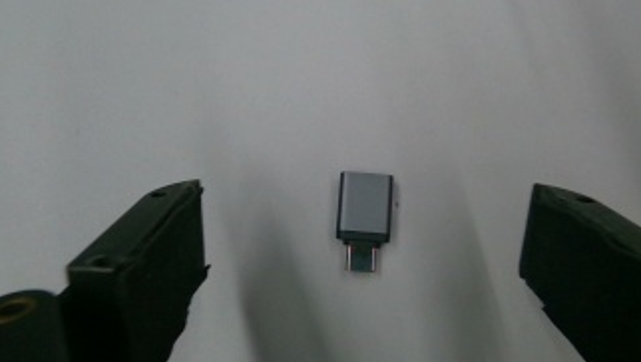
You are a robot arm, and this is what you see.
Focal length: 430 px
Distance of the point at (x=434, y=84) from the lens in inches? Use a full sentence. The estimated depth of the point at (x=434, y=84) from the camera is 5.1 in.
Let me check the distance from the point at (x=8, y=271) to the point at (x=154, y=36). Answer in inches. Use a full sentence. The straight-line distance between the point at (x=8, y=271) and the point at (x=154, y=36) is 3.3 in.
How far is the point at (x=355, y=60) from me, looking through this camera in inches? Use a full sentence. The camera's distance to the point at (x=355, y=60) comes out to 5.2 in.
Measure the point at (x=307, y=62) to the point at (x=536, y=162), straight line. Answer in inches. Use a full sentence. The point at (x=307, y=62) and the point at (x=536, y=162) are 2.9 in apart.
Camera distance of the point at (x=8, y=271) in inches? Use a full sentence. In camera coordinates, the point at (x=8, y=271) has a depth of 4.9 in.
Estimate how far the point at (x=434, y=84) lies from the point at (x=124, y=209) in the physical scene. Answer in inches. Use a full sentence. The distance of the point at (x=124, y=209) from the point at (x=434, y=84) is about 3.9 in.
